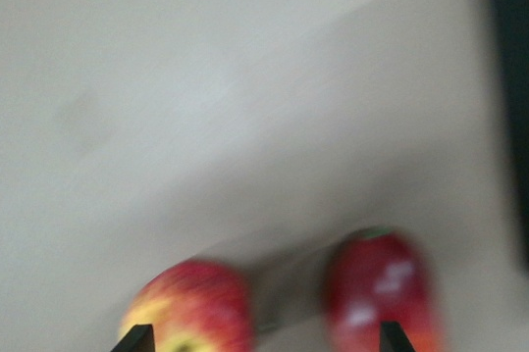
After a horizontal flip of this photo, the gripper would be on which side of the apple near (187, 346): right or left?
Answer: Left.
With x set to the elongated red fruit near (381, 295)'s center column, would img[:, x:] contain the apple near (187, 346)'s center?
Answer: No.
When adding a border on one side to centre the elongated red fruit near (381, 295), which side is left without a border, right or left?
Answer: Left.
